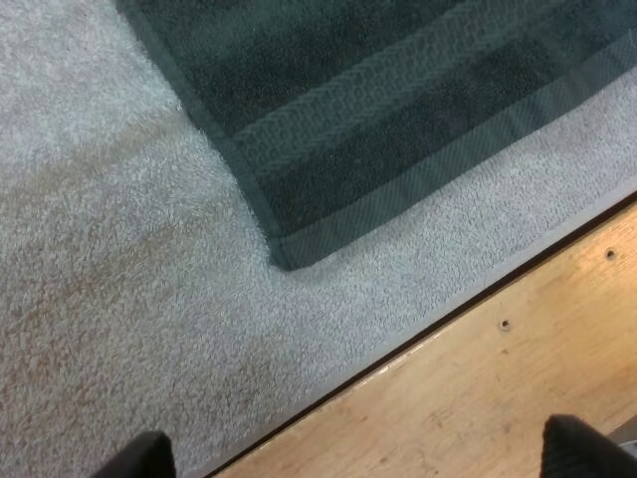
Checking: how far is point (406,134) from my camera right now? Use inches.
approximately 12.0 in
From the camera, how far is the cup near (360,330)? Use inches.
I don't see the cup anywhere in the frame.
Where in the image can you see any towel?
(398,111)
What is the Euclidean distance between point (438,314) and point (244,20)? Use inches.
approximately 6.8 in
